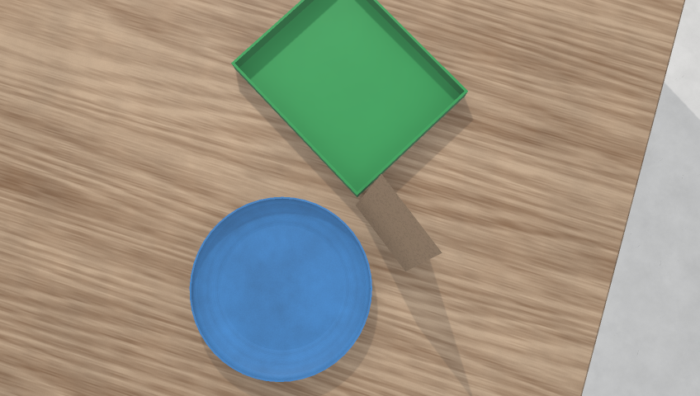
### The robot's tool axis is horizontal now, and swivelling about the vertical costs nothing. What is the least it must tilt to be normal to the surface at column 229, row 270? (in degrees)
About 90 degrees.

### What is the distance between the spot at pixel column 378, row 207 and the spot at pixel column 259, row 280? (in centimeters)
About 13.8 cm.

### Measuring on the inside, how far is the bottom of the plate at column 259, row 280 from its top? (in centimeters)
About 1.3 cm.

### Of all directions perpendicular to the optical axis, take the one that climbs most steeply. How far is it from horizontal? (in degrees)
About 7 degrees.

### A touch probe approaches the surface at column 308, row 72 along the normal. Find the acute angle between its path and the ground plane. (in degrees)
About 90 degrees.

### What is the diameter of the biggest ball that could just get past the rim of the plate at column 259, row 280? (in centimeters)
About 16.8 cm.

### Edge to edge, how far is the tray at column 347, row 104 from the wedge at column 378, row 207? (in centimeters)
About 0.5 cm.

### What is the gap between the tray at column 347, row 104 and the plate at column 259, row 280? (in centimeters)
About 2.7 cm.

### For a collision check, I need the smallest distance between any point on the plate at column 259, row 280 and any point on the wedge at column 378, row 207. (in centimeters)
About 2.1 cm.

